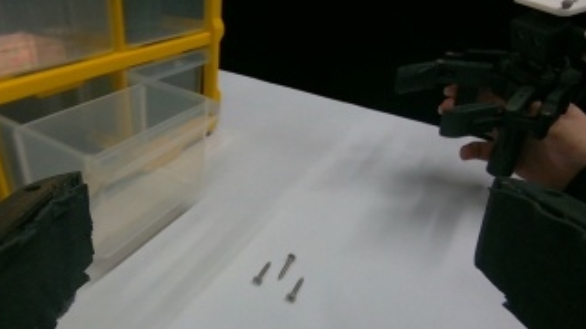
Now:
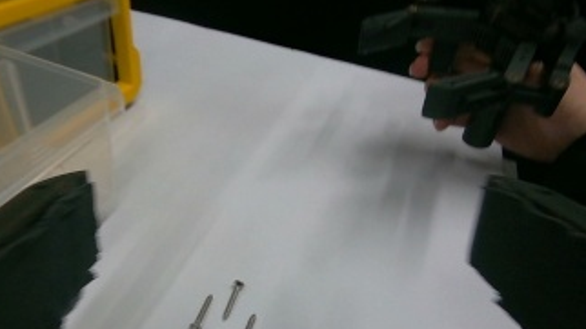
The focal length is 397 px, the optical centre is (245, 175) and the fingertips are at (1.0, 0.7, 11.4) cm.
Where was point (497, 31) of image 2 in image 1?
[506, 78]
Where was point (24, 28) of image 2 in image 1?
[150, 66]
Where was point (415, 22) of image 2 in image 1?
[442, 72]
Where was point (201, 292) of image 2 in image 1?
[263, 259]
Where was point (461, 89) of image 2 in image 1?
[469, 114]
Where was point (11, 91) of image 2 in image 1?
[138, 106]
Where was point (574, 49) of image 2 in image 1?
[562, 90]
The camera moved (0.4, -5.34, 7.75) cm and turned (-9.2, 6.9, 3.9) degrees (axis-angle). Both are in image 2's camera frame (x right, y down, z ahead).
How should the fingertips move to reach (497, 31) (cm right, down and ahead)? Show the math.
In image 1: (506, 78)
Lens distortion: small
Corrected for the turn = (506, 78) rotated by (9.2, -6.9, -3.9) degrees = (445, 0)
Parallax in x = 445 - 497 = -52 px
Pixels from centre = 445 - 245 = 200 px
Depth = (focal length × move right - pixels from centre × move ahead) / parallax = (397 × 0.4 - 200 × 7.75) / (-52) = (158.8 - 1550) / (-52) = -1391.2 / (-52) = 26.8 cm
Right of the camera ≈ 17.3 cm
Down from the camera ≈ -9.8 cm
Offset = (right, down, depth) - fingertips = (17.3, -9.8, 26.8) - (1.0, 0.7, 11.4) = (16.3, -10.5, 15.4) cm
If I closed now, would that point be between the fingertips? no
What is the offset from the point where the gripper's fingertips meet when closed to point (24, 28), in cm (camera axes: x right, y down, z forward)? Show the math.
In image 1: (150, 66)
Lens distortion: small
Corrected for the turn = (150, 66) rotated by (9.2, -6.9, -3.9) degrees = (80, -3)
Parallax in x = 80 - 24 = 56 px
Pixels from centre = 80 - 245 = -165 px
Depth = (focal length × move right - pixels from centre × move ahead) / parallax = (397 × 0.4 - (-165) × 7.75) / 56 = (158.8 - (-1278.75)) / 56 = 1437.55 / 56 = 25.7 cm
Right of the camera ≈ -14.5 cm
Down from the camera ≈ -9.6 cm
Offset = (right, down, depth) - fingertips = (-14.5, -9.6, 25.7) - (1.0, 0.7, 11.4) = (-15.5, -10.3, 14.3) cm
If I closed now, would that point be between the fingertips? no
